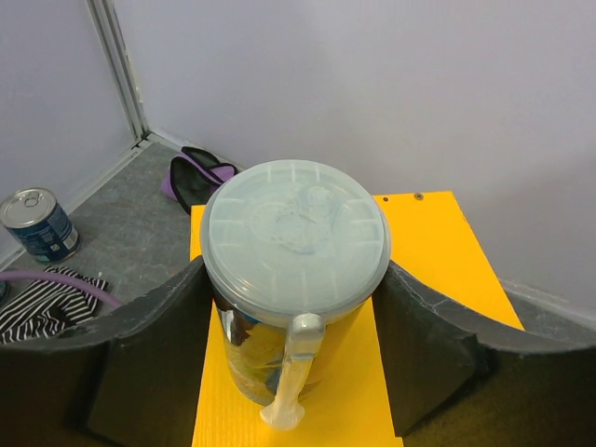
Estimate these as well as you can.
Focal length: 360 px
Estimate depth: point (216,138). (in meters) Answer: The depth is 0.782 m.
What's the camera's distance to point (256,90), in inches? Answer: Depth: 25.1 in.
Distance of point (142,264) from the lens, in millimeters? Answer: Depth: 657 mm.
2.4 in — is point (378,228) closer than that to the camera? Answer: No
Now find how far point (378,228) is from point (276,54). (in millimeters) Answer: Straight line: 523 mm.
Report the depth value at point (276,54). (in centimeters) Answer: Depth: 56.8 cm.
